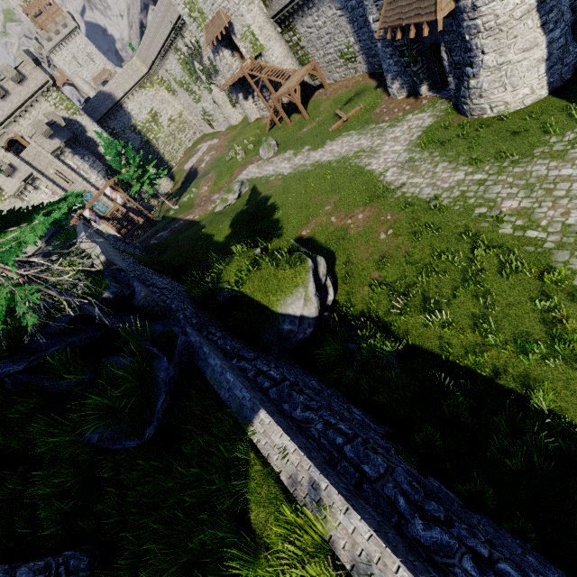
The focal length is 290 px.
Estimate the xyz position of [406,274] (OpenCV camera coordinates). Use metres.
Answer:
(4.43, -0.53, 10.86)

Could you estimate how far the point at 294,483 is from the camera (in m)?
4.27

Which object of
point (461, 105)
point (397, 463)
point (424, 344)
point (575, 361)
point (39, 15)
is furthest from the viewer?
point (39, 15)

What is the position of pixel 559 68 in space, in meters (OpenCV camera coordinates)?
(11.15, -9.07, 11.88)

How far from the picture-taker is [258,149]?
3344 centimetres

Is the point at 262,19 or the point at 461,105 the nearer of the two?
the point at 461,105

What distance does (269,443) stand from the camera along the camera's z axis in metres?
4.91

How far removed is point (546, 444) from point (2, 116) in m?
59.3

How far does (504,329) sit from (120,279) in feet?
41.0

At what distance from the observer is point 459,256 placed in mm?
10383

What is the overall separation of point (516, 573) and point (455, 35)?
18634 millimetres

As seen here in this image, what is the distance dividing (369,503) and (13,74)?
57900 mm

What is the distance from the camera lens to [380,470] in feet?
15.8

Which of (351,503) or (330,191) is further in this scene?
(330,191)

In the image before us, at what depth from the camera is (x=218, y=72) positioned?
4141cm

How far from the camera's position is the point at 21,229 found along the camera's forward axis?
5.98m

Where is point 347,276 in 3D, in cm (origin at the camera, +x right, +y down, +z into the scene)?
(263, -54, 1285)

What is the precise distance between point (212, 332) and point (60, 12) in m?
103

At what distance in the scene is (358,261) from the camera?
1328 cm

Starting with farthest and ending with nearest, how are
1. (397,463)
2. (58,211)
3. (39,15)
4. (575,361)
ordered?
(39,15)
(575,361)
(58,211)
(397,463)

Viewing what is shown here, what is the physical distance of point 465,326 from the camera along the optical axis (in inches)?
350

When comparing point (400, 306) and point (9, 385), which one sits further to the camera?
point (400, 306)

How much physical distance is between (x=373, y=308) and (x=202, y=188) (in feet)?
102
